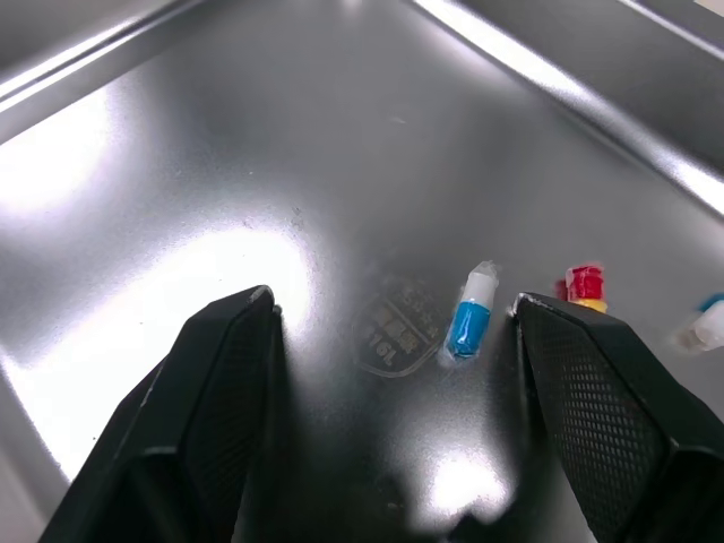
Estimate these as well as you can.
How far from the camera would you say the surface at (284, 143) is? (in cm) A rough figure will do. 12 cm
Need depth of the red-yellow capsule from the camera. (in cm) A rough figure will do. 10 cm
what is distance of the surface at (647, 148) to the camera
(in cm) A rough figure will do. 13 cm
